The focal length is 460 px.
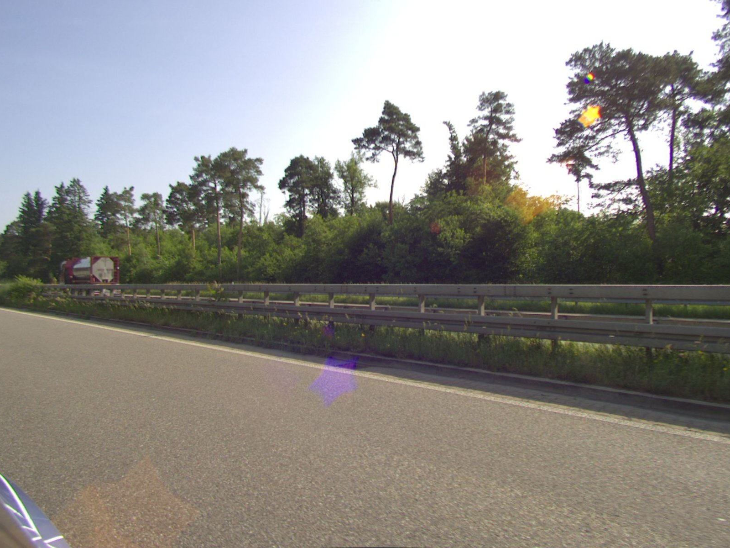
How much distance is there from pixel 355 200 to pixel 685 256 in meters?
50.5

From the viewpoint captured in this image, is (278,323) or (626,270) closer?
(278,323)

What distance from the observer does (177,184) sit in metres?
79.7

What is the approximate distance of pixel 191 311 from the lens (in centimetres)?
1503

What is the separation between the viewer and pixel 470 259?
3876 cm

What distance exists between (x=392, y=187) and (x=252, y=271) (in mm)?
20963

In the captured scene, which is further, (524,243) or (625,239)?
(524,243)

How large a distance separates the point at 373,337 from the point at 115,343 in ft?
22.0

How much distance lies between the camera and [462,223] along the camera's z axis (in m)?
40.8

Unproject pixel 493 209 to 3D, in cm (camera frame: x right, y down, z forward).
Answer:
(1126, -544, 3944)

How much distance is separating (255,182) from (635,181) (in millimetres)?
46303

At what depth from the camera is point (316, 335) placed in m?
9.79

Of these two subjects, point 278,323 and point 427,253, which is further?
point 427,253

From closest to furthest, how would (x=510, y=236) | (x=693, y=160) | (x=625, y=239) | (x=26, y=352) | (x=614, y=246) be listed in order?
(x=26, y=352) → (x=614, y=246) → (x=625, y=239) → (x=510, y=236) → (x=693, y=160)

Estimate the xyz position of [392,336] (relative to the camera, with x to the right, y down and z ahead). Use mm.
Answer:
(531, 1148, 8596)

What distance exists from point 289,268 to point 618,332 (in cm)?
4743

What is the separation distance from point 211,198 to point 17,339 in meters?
52.1

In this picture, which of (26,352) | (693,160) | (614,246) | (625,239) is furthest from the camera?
(693,160)

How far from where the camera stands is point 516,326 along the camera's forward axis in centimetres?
736

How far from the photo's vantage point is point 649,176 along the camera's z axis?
34732 mm

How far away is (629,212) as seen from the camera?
32.2m

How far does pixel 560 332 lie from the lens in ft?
22.1

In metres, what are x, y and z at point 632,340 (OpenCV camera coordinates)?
(3.65, 0.88, 6.12)
